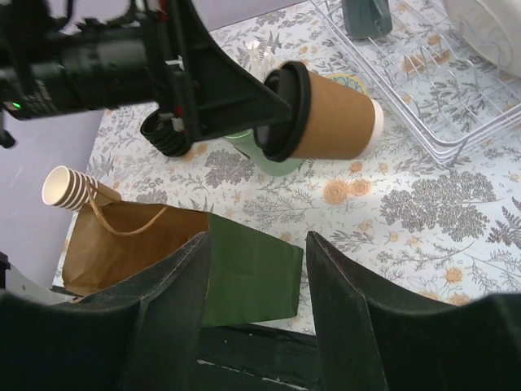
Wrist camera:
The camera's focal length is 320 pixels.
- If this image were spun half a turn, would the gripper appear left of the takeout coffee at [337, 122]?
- No.
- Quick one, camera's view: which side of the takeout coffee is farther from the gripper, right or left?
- Right.
